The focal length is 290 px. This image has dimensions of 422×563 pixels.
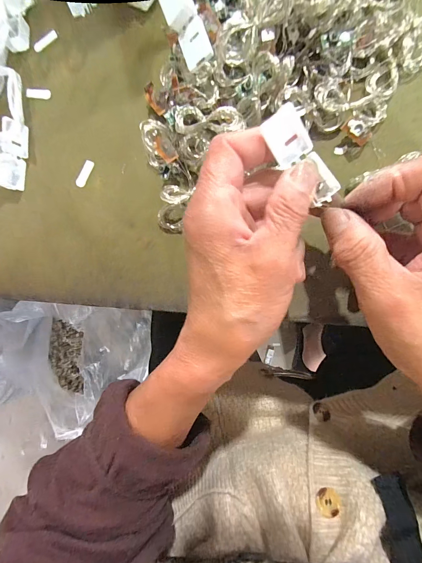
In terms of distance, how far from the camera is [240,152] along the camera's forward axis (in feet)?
0.509

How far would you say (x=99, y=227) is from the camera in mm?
236

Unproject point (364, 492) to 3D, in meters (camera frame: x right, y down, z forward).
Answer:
(0.126, 0.172, 0.238)

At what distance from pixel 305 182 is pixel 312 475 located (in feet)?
0.807

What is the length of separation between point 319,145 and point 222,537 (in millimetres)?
319

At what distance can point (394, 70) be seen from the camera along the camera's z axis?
0.203 metres

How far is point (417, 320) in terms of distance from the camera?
0.455 ft

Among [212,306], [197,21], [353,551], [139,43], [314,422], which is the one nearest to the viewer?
[212,306]

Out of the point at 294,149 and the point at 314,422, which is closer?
the point at 294,149

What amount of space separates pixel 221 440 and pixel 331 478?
0.122m

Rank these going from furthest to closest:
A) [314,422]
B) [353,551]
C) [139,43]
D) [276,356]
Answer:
[276,356], [314,422], [139,43], [353,551]

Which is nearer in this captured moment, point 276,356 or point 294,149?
point 294,149

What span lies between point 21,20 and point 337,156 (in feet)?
0.951

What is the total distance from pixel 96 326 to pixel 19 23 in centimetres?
58.2

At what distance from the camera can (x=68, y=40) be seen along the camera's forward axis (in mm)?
253

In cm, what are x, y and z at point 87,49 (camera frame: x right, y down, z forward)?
(-10.6, -20.0, 25.1)

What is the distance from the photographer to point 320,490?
9.75 inches

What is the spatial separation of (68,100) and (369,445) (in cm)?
43.4

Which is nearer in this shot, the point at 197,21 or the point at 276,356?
the point at 197,21

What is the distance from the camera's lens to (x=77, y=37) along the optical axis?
0.251m

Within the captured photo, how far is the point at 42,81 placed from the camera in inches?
10.05

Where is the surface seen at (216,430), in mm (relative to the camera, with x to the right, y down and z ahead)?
(6, 171, 335)

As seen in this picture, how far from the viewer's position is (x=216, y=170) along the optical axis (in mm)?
148
